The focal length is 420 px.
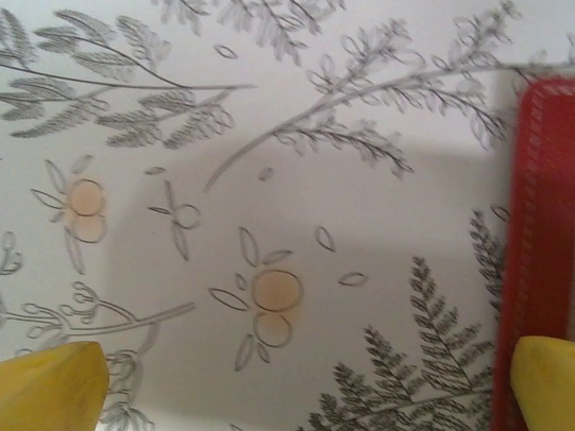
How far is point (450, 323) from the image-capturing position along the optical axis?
10.0 centimetres

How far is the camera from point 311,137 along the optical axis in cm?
10.4

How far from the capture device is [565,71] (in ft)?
0.310

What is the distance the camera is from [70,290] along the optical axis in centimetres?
11.6

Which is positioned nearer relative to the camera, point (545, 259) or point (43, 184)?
point (545, 259)

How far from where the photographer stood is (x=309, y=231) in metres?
0.105

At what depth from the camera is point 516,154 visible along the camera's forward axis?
0.315 ft

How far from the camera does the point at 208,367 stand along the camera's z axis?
0.360 feet

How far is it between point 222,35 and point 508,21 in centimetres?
7.1

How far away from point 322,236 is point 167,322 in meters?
0.047

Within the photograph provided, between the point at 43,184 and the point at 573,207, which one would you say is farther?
the point at 43,184

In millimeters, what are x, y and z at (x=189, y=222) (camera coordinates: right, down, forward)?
(-26, 2, 110)

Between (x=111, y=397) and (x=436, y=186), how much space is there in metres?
0.102

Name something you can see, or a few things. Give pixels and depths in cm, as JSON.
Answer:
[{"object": "flowered tablecloth", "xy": [278, 164], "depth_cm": 10.6}]

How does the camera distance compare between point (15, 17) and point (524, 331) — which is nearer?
point (524, 331)

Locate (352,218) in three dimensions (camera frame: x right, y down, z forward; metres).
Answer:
(0.016, 0.001, 0.103)

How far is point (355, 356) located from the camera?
103mm

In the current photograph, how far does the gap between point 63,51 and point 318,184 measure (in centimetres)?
8.0
